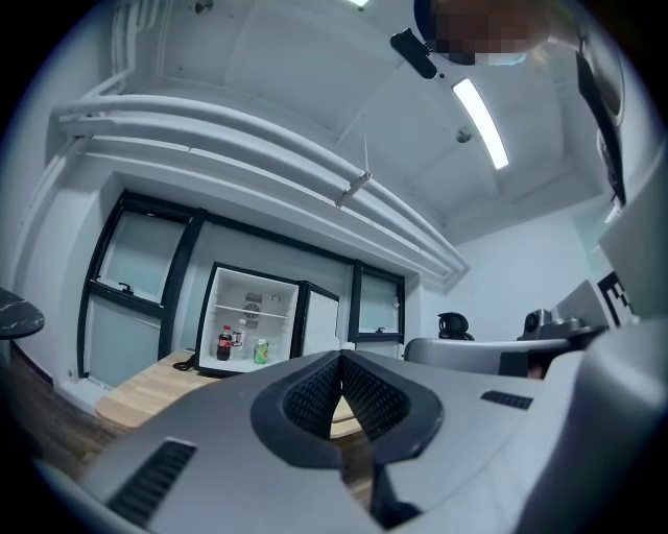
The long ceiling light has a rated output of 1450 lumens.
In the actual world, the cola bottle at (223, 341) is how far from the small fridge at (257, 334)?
Roughly 0.21 metres in a straight line.

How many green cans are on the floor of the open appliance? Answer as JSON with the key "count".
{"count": 1}

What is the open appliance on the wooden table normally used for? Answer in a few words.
Keeping food and drinks cold

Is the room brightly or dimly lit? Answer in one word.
Brightly

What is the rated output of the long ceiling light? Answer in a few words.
1450 lumens

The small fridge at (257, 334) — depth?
0.76 metres, roughly.

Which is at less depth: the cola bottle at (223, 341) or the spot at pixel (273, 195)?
Pretty sure it's the cola bottle at (223, 341).

